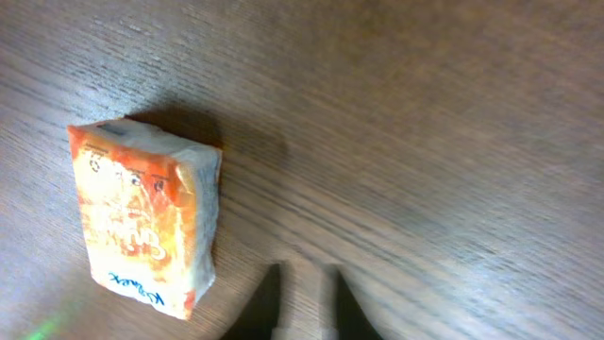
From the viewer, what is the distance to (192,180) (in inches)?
3.99

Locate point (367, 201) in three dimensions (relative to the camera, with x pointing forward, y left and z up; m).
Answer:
(0.114, -0.025, -0.012)

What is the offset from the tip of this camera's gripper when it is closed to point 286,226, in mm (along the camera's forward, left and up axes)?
(33, 5, 11)

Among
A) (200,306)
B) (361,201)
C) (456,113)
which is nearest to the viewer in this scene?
(456,113)

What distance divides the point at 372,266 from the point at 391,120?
0.061 m

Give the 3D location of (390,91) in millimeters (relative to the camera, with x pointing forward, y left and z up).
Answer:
(97, -29, 25)

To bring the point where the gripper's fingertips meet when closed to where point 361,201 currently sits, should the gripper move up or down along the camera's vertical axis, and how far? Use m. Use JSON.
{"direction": "up", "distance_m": 0.023}

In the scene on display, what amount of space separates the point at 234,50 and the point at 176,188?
5.1 cm

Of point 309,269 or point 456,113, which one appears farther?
point 309,269

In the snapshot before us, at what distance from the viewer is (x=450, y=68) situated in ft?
0.295

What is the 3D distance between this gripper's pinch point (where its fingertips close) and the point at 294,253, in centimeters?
3.8

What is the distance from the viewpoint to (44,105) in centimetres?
13.9

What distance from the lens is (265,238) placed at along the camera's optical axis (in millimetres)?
134

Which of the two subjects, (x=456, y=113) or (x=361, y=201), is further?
(x=361, y=201)

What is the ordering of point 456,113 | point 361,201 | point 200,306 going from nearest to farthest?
point 456,113
point 361,201
point 200,306

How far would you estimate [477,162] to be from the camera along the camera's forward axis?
0.098 metres

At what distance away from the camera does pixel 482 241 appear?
0.354 feet

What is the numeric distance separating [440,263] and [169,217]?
0.328 feet

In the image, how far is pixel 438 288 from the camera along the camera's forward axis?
0.394 ft

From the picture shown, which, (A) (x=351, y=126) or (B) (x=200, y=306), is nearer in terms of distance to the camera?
(A) (x=351, y=126)

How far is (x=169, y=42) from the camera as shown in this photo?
0.362ft

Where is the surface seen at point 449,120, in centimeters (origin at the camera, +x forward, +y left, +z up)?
(9.5, -4.7, 1.5)

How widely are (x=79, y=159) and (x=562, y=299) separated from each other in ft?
0.581

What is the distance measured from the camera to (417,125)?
3.88 inches

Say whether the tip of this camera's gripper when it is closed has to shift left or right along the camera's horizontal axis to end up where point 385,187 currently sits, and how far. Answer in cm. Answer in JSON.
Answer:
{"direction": "right", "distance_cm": 3.1}

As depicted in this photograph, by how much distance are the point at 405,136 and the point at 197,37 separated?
0.079 meters

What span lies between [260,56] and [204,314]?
0.454 ft
